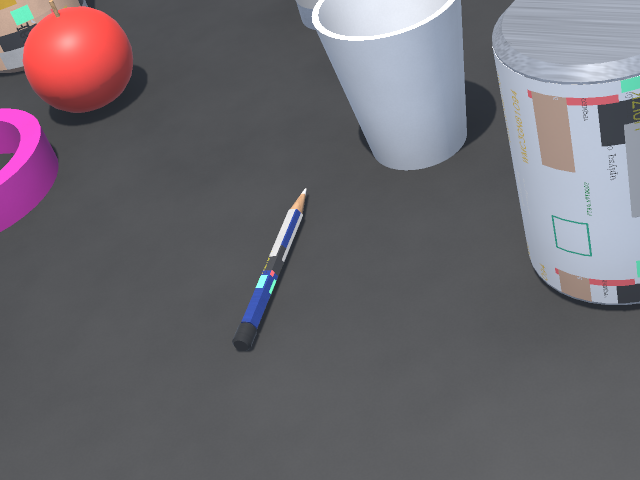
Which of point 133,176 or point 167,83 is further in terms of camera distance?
point 167,83

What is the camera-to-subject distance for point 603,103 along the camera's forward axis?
33.0 centimetres

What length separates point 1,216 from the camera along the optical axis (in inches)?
21.40

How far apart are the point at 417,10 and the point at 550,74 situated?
6.78 inches

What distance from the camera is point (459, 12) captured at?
45.4 cm

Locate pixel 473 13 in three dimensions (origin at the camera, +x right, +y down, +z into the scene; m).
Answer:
(0.089, -0.131, 0.591)

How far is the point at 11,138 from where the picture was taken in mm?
599

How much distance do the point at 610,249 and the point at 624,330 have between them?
0.113 feet

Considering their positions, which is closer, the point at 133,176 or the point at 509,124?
the point at 509,124

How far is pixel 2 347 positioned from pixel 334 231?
0.163 metres

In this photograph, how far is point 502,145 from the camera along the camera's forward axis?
490 mm

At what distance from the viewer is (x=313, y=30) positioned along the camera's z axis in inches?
24.66

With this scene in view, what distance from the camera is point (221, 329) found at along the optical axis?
443 mm

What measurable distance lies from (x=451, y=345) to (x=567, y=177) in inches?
3.34

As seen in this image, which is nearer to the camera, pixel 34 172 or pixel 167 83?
pixel 34 172

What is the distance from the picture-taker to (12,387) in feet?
1.476

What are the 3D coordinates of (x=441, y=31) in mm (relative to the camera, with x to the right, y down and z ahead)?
(53, -91, 444)
